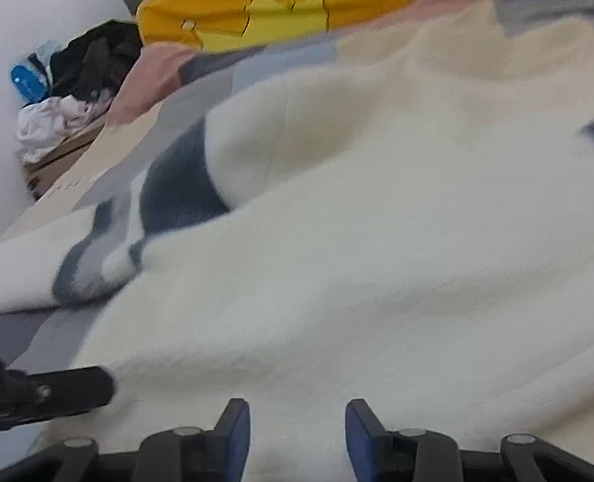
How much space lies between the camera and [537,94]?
347 mm

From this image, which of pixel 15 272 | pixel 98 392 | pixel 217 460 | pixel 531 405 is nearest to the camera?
pixel 217 460

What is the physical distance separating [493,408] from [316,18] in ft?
2.97

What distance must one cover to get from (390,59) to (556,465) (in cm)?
43.4

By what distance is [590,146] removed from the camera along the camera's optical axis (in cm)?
23.5

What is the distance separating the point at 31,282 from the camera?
44.4 cm

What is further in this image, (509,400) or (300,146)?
(300,146)

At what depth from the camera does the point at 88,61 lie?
1290 mm

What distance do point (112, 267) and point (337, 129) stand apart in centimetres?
21.5

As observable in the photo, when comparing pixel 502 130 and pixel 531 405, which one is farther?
pixel 502 130

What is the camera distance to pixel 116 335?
273 millimetres

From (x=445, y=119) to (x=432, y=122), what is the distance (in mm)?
11

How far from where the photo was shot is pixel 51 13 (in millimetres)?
1449

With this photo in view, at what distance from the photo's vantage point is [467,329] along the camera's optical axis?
0.18 m

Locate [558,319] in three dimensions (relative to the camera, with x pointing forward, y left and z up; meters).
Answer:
(0.159, -0.094, -0.026)

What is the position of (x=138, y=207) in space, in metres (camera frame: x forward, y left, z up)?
(0.459, 0.151, 0.034)

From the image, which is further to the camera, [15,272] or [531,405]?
[15,272]

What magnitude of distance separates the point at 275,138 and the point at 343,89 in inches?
2.92

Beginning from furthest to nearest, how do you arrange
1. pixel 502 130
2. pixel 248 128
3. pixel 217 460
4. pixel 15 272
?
1. pixel 15 272
2. pixel 248 128
3. pixel 502 130
4. pixel 217 460

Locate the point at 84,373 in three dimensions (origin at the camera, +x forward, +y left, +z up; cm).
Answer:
(18.9, 8.9, -5.4)

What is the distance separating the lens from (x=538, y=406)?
0.445 feet

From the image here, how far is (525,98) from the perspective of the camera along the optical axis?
350 mm

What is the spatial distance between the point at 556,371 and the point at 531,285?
49 millimetres
